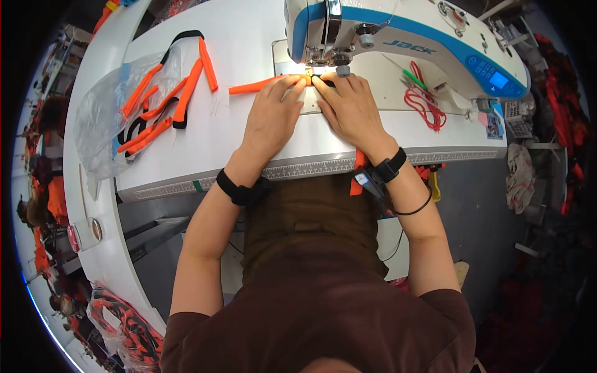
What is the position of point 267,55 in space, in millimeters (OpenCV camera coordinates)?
(-80, -274, 316)

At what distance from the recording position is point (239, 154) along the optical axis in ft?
0.977

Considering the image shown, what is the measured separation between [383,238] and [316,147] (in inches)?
19.53

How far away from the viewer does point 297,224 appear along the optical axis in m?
0.512

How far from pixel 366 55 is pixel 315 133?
210 millimetres

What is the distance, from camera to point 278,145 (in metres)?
0.313

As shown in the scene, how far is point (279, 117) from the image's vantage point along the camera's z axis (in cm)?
28.9

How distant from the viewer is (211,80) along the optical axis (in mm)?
306

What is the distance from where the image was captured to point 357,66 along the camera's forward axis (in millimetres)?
325

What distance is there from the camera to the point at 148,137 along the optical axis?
0.313m

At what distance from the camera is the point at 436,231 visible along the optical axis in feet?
0.959

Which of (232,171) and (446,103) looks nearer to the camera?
(232,171)

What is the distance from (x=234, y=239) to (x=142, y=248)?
433 mm

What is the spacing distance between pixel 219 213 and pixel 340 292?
219 mm

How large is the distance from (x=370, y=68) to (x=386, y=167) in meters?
0.212

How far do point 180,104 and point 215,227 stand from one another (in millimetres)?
253

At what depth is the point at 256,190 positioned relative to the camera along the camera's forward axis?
0.331 meters

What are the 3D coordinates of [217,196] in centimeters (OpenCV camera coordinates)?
(-14.6, 1.1, 29.2)

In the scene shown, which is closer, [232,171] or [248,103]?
[232,171]

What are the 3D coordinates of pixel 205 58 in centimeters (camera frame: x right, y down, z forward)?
(-21.6, -28.1, 29.8)
